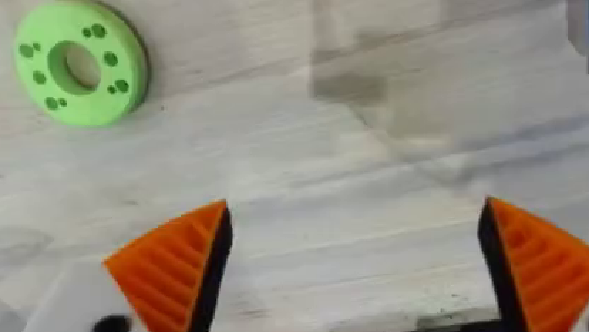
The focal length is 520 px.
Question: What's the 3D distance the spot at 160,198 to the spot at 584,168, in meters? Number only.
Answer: 0.329

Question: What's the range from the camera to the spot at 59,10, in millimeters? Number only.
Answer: 371

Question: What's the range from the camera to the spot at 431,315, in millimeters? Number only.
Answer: 431

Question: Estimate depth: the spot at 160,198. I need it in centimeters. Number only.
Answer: 43.7

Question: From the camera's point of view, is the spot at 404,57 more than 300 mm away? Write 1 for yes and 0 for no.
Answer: 1

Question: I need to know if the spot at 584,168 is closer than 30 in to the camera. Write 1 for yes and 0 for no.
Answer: 1

